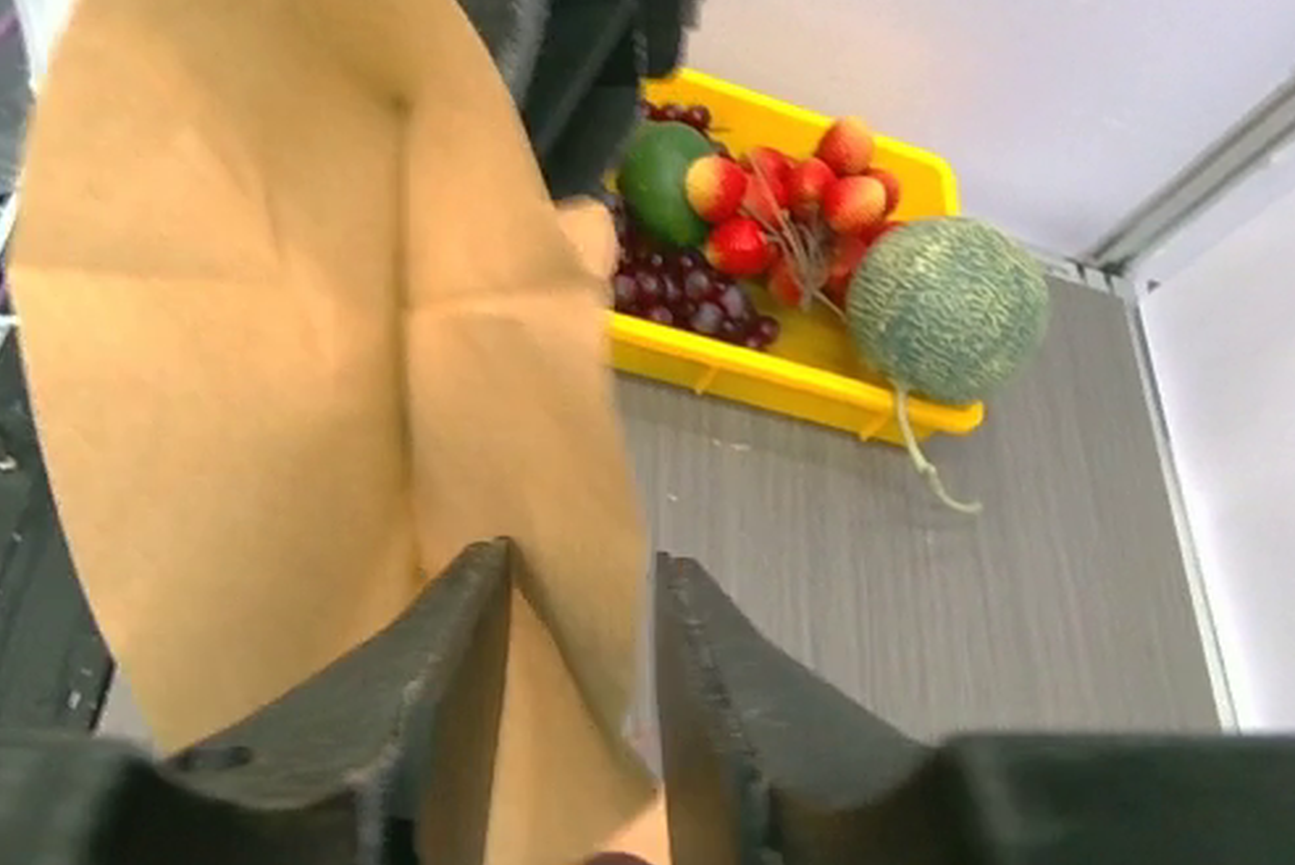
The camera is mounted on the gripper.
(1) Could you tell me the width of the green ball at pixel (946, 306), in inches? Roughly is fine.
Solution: 5 in
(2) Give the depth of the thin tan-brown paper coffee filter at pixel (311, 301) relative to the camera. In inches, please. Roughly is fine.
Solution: 5 in
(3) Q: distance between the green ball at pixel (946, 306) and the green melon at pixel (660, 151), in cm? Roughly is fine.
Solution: 20 cm
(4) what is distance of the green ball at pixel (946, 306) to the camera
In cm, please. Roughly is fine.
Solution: 60 cm
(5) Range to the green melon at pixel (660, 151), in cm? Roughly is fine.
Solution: 65 cm
